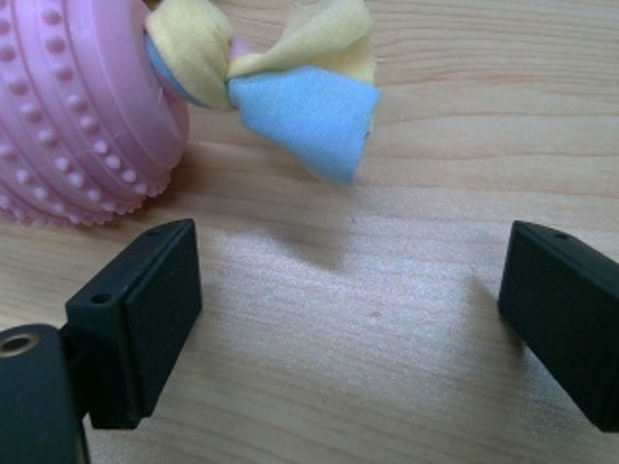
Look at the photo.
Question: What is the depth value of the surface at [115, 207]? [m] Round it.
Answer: 0.09 m

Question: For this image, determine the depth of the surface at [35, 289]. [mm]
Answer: 104 mm

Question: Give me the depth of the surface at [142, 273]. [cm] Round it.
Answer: 7 cm

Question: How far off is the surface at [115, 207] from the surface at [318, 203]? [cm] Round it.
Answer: 5 cm

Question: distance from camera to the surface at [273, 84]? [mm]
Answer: 85 mm

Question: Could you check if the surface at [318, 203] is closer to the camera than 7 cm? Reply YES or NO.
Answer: NO

